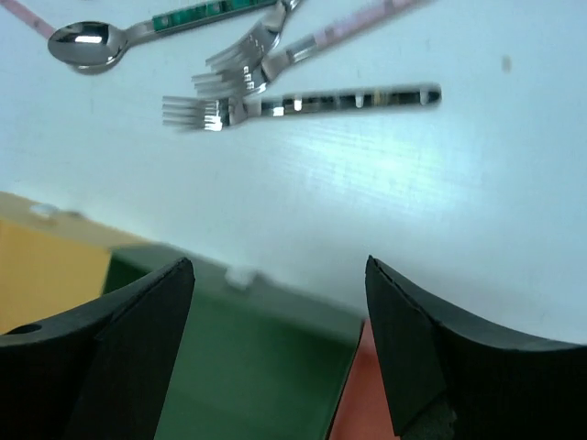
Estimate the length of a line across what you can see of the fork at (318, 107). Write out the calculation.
Real span: about 22.5 cm
Opposite edges: (164, 115), (439, 101)
Span in pixels = sqrt((439 - 164)^2 + (115 - 101)^2) = 275 px
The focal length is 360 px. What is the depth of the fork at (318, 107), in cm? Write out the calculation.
Distance from the camera = focal length * real span / span in pixels = 360 * 22.5 / 275 = 29.5 cm
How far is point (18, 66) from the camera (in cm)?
34.7
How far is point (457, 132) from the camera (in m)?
0.26
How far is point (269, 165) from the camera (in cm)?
29.1
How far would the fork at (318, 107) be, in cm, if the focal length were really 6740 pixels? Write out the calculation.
Distance from the camera = focal length * real span / span in pixels = 6740 * 22.5 / 275 = 551.5 cm
